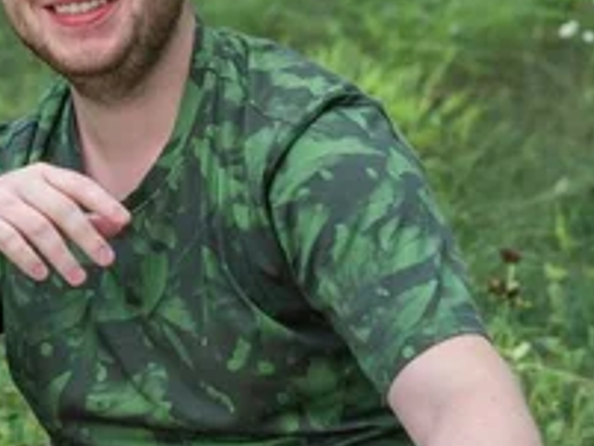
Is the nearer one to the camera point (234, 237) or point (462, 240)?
point (234, 237)

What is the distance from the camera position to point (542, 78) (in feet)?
17.3

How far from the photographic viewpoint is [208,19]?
559 cm

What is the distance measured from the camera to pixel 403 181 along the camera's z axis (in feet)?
8.64

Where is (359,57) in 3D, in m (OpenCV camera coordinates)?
(0.15, -0.41, 5.25)

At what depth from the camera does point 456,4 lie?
216 inches

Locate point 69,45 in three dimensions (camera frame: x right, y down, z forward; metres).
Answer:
(-0.30, -0.23, 2.78)

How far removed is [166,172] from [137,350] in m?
0.24

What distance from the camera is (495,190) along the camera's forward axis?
479 centimetres

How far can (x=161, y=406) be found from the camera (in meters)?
2.82

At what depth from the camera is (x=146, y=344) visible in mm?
2833

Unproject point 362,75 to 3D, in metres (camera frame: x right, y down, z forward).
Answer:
(0.15, -0.35, 5.01)

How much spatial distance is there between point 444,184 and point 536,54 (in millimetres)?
780

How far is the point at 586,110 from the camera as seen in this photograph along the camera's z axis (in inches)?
199

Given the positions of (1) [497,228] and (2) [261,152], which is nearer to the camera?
(2) [261,152]

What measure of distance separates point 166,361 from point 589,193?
6.72ft

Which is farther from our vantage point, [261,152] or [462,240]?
[462,240]

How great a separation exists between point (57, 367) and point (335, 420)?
1.31 ft

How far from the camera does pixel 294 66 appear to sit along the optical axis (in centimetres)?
281

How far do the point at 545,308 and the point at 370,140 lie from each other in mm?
1722

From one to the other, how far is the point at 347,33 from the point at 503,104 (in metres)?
0.61
